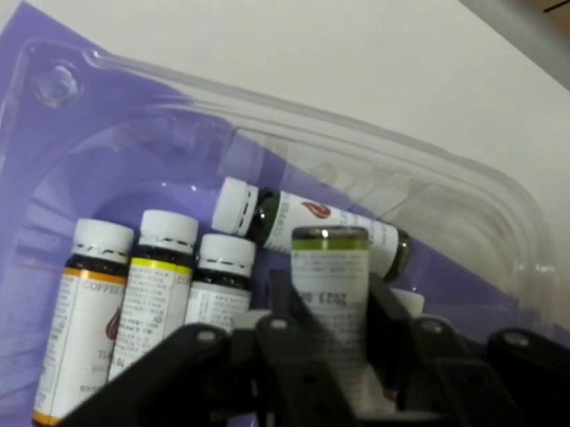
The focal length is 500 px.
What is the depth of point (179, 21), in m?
0.217
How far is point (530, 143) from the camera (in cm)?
23.9
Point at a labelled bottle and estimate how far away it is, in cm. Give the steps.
Position in the image: (94, 274)
Edges: (52, 320), (116, 333)
Apparent size = sqrt((116 - 52)**2 + (333 - 320)**2) = 65 px
Actual size ~ 2.3 cm
Depth = focal length * actual size / apparent size = 500 * 2.3 / 65 = 17.7 cm
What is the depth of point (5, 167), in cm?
20.1
